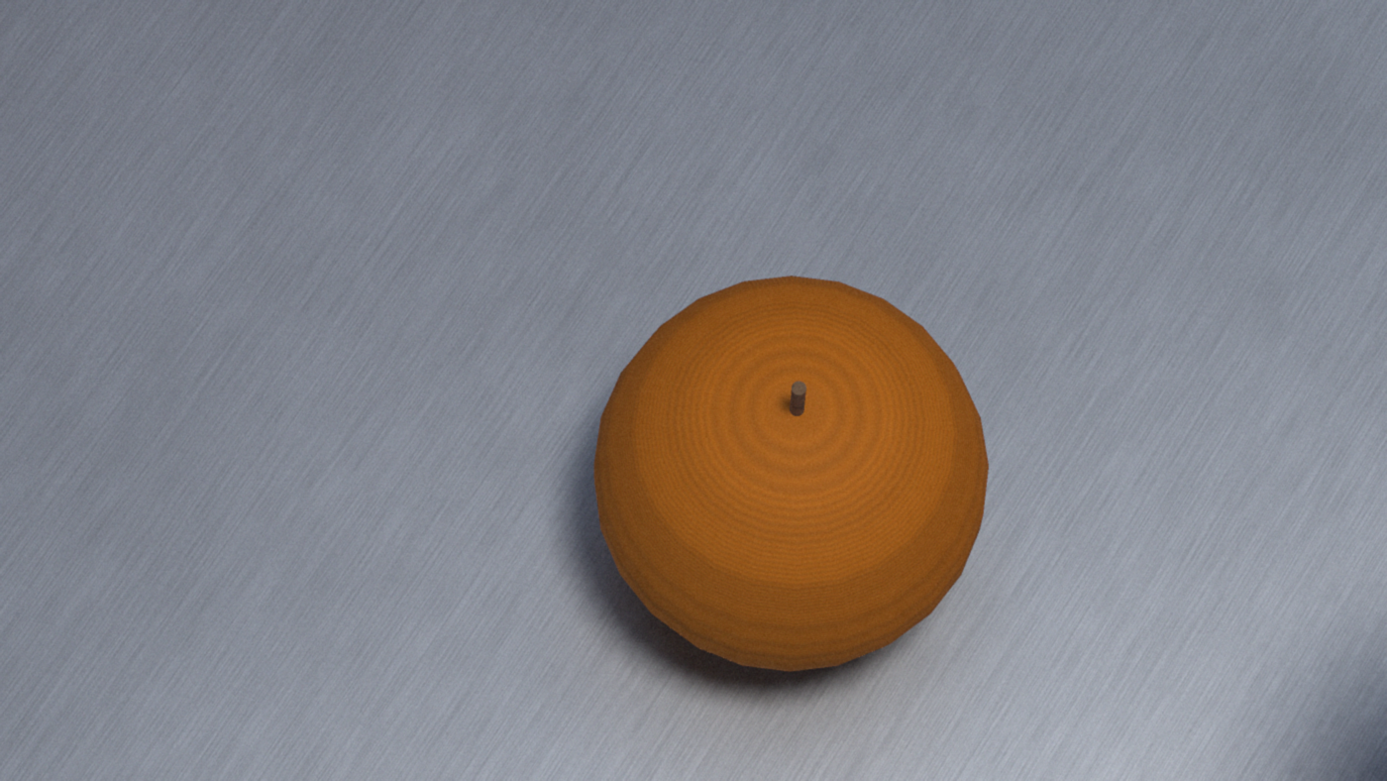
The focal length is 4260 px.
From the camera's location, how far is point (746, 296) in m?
0.741

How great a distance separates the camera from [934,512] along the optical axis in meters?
0.729

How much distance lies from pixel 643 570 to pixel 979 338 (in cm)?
9.6

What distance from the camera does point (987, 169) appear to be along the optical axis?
809 mm

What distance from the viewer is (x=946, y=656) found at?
77.5 centimetres

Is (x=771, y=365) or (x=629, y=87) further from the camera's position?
(x=629, y=87)

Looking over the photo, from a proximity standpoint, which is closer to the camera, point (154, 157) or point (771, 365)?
point (771, 365)

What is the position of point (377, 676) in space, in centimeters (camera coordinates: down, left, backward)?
(5.2, 5.7, -77.2)

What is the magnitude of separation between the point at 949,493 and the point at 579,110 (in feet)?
0.415

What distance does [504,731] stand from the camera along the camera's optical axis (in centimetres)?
76.9

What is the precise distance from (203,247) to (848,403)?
14.5 centimetres

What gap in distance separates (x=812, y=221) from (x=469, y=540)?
0.296 ft

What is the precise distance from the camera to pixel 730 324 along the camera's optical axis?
2.408 ft

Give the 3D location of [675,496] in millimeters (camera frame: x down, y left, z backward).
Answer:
(18, 3, -726)

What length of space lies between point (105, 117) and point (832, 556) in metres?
0.181

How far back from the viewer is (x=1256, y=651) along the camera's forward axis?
0.776 metres

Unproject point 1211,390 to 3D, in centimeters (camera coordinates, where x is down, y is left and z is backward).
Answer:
(0.0, -9.6, -79.4)

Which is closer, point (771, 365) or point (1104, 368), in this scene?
point (771, 365)

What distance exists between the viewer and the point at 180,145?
809 millimetres

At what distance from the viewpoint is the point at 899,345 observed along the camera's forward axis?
0.735 meters
